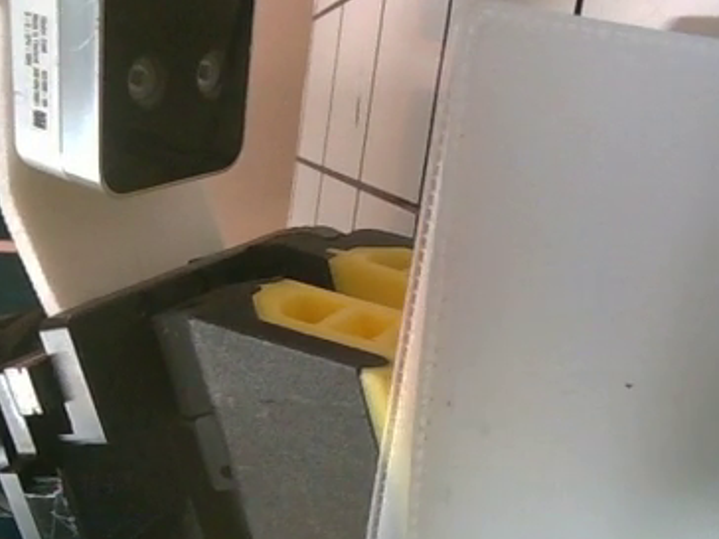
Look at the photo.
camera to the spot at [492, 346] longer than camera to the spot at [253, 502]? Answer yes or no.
No
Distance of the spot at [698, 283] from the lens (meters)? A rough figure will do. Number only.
0.10
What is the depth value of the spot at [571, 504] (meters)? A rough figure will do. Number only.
0.10
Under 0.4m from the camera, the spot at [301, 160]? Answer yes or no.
No
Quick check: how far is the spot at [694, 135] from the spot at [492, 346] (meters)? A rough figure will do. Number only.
0.04
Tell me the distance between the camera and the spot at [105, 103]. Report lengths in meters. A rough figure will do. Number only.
0.14
